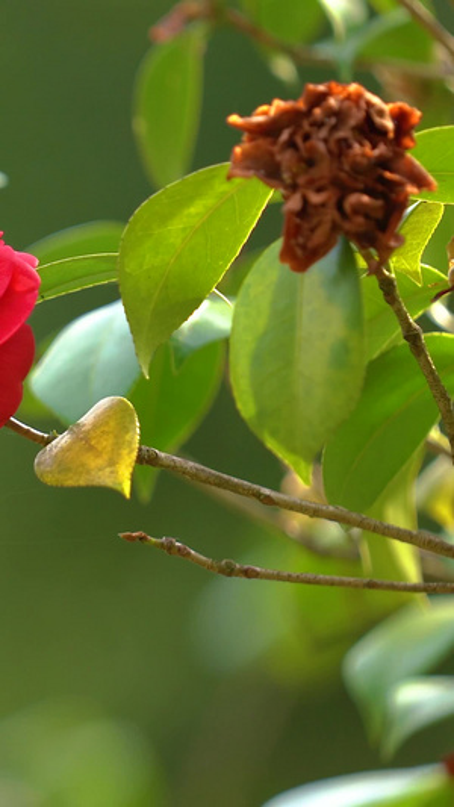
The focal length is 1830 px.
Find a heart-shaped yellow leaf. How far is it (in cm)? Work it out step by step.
Location: (94, 450)
Edges: (44, 482), (136, 421)
Size in the image = √((136 − 44)² + (482 − 421)²) = 110 px
Actual size ≈ 3.1 cm
Distance = focal length × actual size / size in the image = 1830 × 3.1 / 110 = 51.6 cm
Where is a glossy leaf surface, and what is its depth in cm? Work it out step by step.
Location: (297, 352)
Edges: (279, 243), (288, 464)
Size in the image = √((288 − 279)² + (464 − 243)²) = 221 px
Actual size ≈ 6.3 cm
Distance = focal length × actual size / size in the image = 1830 × 6.3 / 221 = 52.2 cm
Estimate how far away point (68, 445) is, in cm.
52.4
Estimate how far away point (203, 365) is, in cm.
72.7
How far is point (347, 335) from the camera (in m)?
0.505
